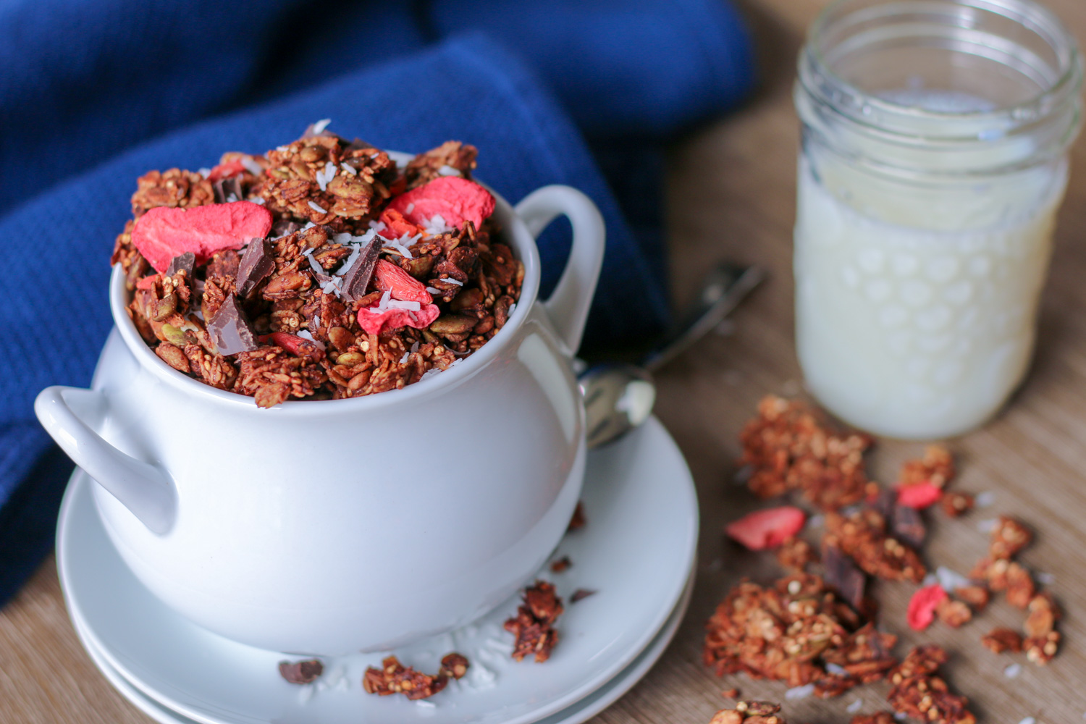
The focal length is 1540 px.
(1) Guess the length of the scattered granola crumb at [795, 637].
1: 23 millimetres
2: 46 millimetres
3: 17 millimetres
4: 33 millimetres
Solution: 2
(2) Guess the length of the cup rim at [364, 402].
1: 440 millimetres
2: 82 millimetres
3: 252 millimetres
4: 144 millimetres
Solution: 2
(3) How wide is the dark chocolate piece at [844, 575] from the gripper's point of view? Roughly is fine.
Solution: 9 millimetres.
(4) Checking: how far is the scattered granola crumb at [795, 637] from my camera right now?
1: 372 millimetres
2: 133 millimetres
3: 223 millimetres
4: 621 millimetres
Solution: 1
